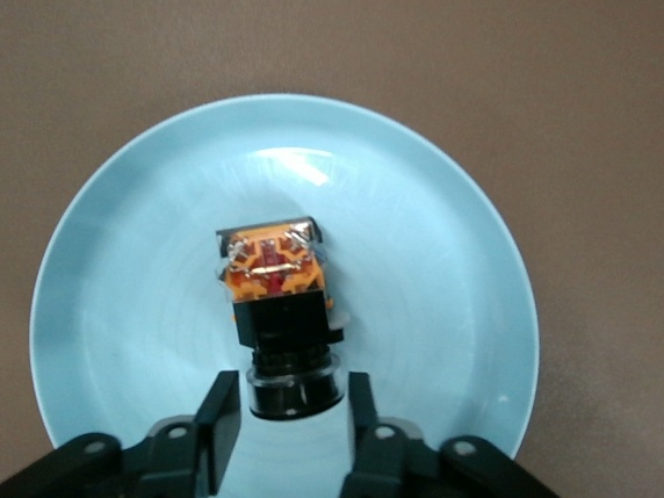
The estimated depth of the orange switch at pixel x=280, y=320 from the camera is 5.8 in.
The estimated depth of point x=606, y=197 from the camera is 6.8 in.
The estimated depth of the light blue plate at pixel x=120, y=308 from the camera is 6.9 in.
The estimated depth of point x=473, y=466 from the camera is 4.1 in.
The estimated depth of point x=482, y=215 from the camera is 6.2 in.
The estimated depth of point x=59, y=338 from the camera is 6.7 in.
